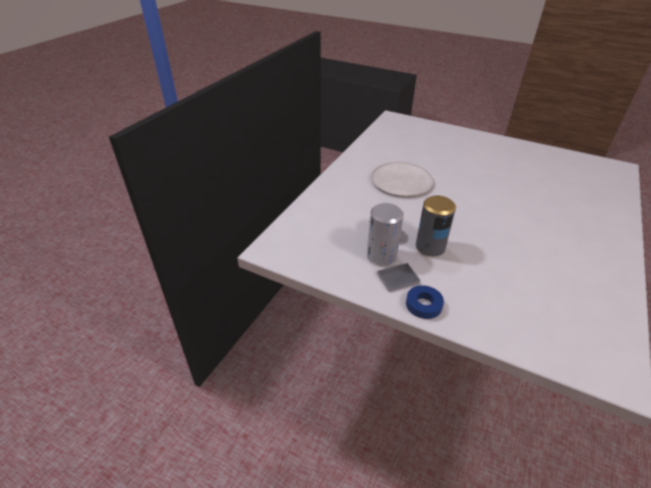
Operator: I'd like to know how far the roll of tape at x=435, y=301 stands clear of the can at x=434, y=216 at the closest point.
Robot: 105 mm.
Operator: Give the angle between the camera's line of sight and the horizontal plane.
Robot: 41°.
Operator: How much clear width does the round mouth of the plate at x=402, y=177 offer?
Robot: 163 mm.
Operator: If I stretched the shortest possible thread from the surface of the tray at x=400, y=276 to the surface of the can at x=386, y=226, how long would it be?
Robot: 13 mm.
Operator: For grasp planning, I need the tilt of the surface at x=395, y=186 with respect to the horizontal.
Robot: 1°.
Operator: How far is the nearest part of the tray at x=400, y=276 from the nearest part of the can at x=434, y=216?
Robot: 51 mm.
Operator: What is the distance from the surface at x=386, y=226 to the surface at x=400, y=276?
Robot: 118 mm.
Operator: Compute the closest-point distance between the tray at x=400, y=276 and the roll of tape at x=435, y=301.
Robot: 19 mm.
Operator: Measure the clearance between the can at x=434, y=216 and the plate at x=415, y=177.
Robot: 159 mm.
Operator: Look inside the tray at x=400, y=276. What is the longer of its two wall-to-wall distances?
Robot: 66 mm.
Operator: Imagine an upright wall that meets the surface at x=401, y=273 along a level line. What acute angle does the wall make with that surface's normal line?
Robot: 1°.
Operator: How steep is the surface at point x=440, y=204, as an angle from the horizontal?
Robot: 0°.
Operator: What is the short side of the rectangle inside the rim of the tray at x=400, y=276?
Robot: 50 mm.
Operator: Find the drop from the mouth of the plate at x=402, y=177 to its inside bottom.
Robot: 9 mm.
